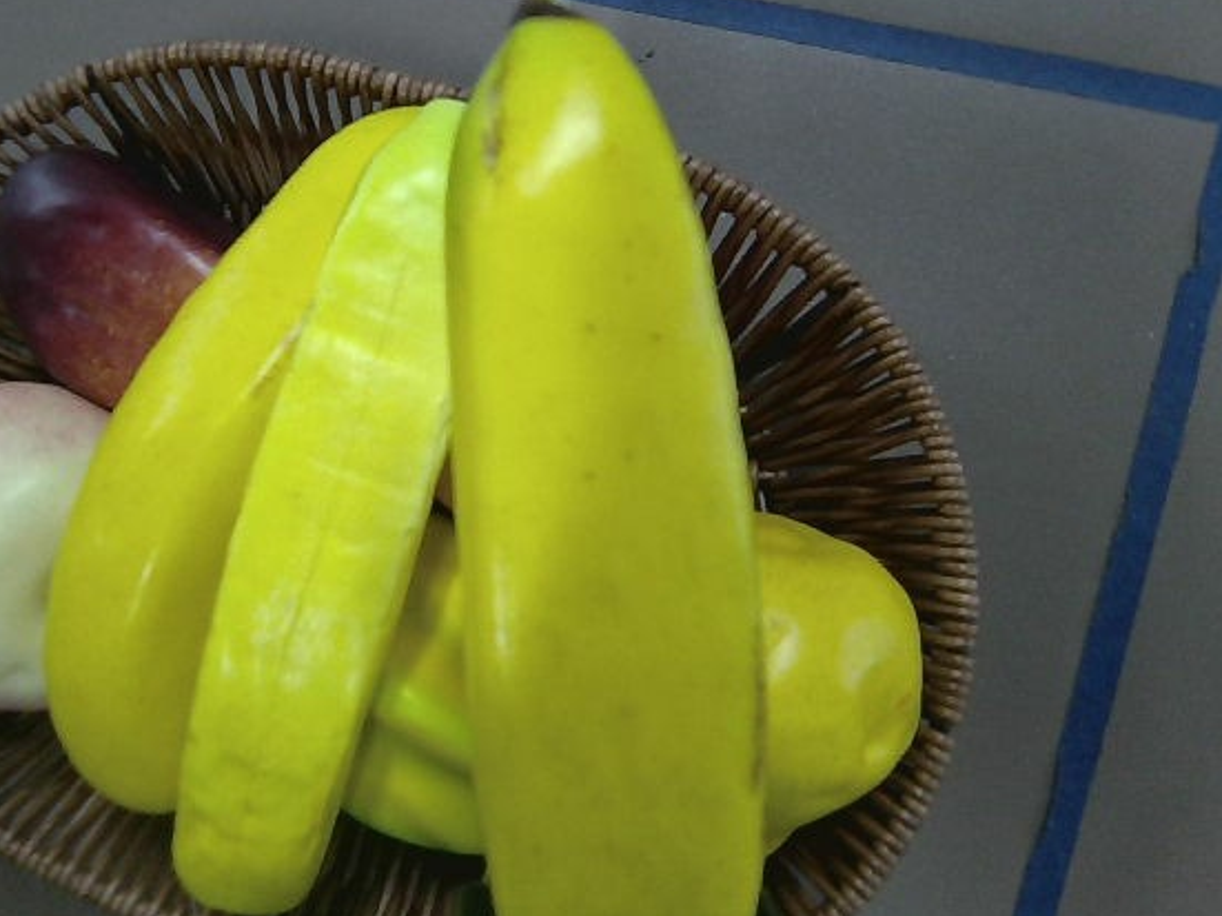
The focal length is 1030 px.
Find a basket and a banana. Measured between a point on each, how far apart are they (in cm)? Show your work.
Basket: at (852, 451), depth ≈ 25.8 cm
Banana: at (138, 571), depth ≈ 20.7 cm
Gap in the image plane ≈ 16.2 cm
Depth gap = 25.8 - 20.7 = 5.1 cm
Straight-line distance = √(gap in the image plane² + depth gap²) = √(16.2² + 5.1²) = 17.0 cm
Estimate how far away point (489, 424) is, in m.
0.139
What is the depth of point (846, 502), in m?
0.262
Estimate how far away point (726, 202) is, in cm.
25.2
